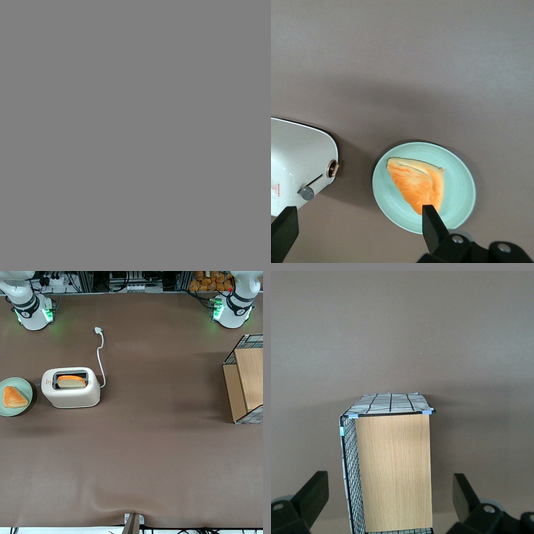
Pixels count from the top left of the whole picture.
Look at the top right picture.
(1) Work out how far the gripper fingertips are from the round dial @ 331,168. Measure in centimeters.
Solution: 30
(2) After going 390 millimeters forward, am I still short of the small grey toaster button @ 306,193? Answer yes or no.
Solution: no
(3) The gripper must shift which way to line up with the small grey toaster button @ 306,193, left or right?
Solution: left
